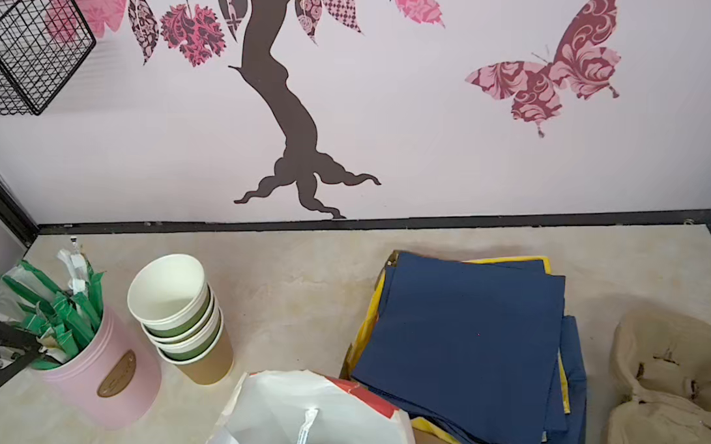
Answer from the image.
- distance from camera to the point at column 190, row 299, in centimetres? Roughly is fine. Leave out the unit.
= 49
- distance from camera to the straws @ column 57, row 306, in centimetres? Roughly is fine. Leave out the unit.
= 41
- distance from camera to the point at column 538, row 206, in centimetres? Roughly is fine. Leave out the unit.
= 73
